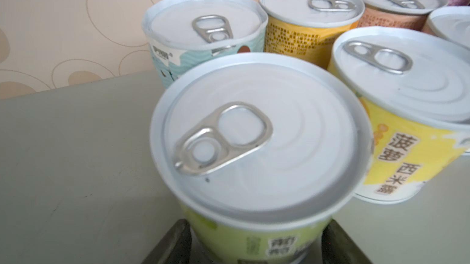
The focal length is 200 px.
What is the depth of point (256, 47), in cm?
11.7
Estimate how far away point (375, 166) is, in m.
0.096
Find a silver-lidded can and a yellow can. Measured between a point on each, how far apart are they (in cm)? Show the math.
Silver-lidded can: pixel (198, 27), depth ~ 11.8 cm
Yellow can: pixel (434, 96), depth ~ 8.4 cm
Offset across the image ~ 11.4 cm
Depth offset = 11.8 - 8.4 = 3.4 cm
Straight-line distance = sqrt(offset across the image**2 + depth offset**2) = sqrt(11.4**2 + 3.4**2) = 11.9 cm
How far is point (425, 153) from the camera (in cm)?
8.3
